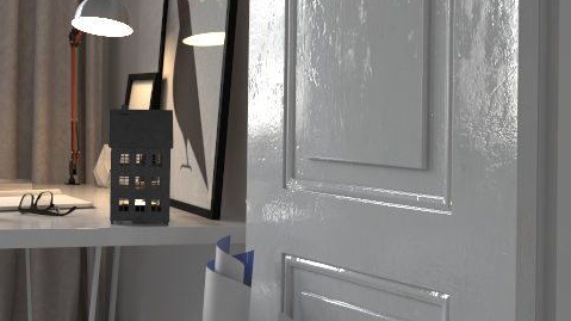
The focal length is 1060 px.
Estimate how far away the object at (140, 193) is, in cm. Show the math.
Opposite edges: (118, 193), (163, 193)
Physical span ≈ 10.0 cm
Span in the image = 163 - 118 = 45 px
Depth = focal length * physical span / span in the image = 1060 * 10.0 / 45 = 235.6 cm
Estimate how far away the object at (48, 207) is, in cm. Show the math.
Opposite edges: (18, 202), (77, 206)
Physical span ≈ 13.1 cm
Span in the image = sqrt((77 - 18)^2 + (206 - 202)^2) = 59 px
Depth = focal length * physical span / span in the image = 1060 * 13.1 / 59 = 235.4 cm
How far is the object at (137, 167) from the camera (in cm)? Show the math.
Opposite edges: (142, 110), (142, 224)
Physical span ≈ 24.4 cm
Span in the image = 224 - 110 = 114 px
Depth = focal length * physical span / span in the image = 1060 * 24.4 / 114 = 226.9 cm
